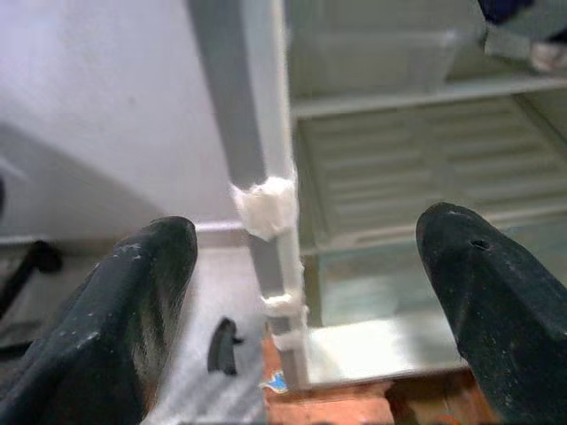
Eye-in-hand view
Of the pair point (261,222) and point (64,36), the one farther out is point (64,36).
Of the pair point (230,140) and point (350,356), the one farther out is point (350,356).
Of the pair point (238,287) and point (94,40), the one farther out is point (238,287).
